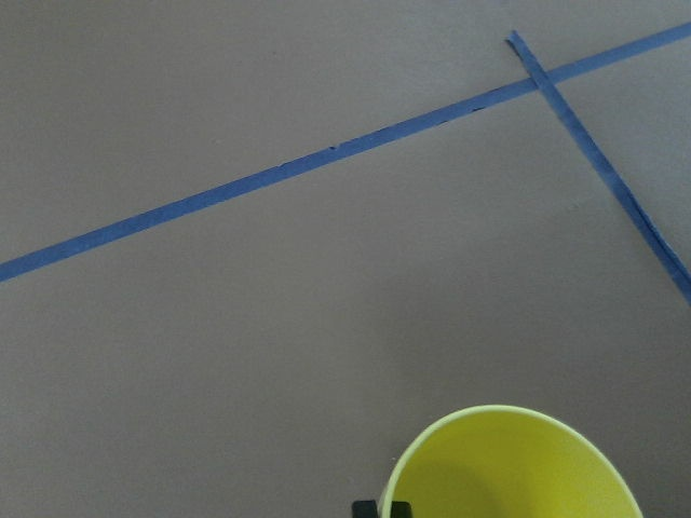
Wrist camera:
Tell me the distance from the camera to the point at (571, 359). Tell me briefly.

24.4 centimeters, roughly.

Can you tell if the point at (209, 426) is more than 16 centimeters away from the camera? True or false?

true

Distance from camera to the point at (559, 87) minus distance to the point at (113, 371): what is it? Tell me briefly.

By about 6.5 centimeters.

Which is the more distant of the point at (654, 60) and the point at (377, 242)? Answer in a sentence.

The point at (654, 60), it's more distant.

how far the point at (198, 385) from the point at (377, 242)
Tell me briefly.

Roughly 11.4 centimeters in a straight line.

